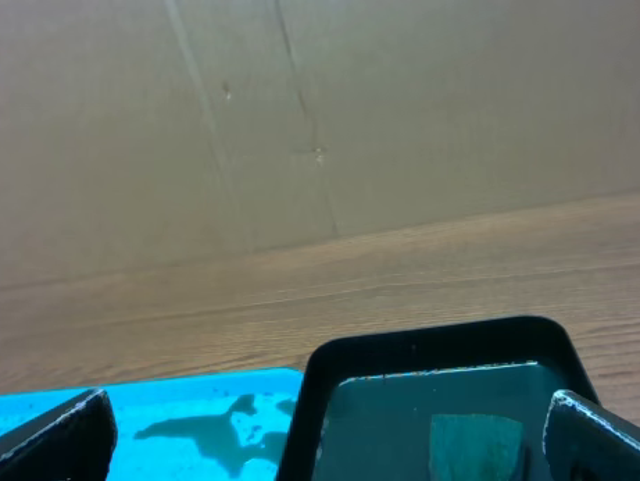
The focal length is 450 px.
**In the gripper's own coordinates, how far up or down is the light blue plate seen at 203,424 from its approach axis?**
down by 21.7 cm

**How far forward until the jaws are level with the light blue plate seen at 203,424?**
20.6 cm

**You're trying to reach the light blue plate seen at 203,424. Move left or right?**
left

